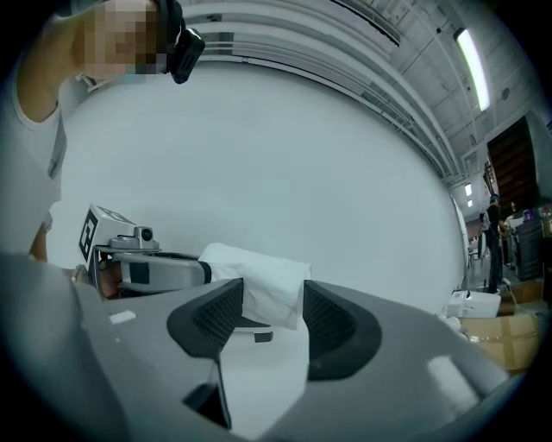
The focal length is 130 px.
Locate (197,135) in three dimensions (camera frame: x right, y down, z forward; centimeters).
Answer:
(-28.8, -30.3, 39.1)

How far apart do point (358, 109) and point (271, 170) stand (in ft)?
4.008

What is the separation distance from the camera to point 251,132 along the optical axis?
0.457 meters

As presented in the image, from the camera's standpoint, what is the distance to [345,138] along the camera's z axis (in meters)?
0.614

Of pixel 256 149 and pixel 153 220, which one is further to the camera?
pixel 256 149

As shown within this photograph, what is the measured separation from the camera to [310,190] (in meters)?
0.439

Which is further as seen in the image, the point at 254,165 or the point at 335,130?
the point at 335,130

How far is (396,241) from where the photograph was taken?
48.5 cm

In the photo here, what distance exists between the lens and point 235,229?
0.341 m

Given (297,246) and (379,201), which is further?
(379,201)

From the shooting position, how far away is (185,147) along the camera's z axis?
1.205 ft

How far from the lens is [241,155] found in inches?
16.28

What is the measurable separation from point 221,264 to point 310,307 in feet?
0.314

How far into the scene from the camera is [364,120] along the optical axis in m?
0.806

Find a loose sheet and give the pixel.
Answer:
[267, 279]

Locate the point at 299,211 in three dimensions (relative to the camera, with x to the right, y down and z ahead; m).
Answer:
(0.076, -0.017, 0.403)

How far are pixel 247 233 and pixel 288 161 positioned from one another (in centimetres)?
30.1

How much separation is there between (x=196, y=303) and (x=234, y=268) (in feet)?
0.203
